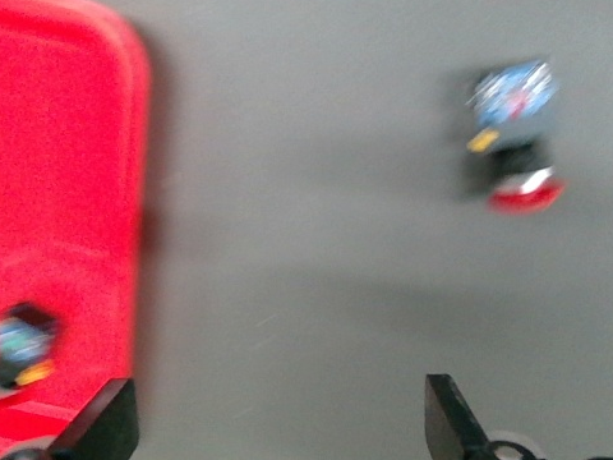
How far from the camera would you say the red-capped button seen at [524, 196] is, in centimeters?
27.6 cm.

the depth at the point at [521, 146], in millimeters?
The camera is 268 mm from the point at [521, 146].

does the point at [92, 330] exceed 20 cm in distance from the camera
Yes.

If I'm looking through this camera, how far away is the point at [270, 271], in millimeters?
About 331 mm from the camera.

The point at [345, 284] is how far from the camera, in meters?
The camera is 0.330 m from the point at [345, 284].

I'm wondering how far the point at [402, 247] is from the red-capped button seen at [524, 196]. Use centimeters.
The distance is about 7.9 cm.

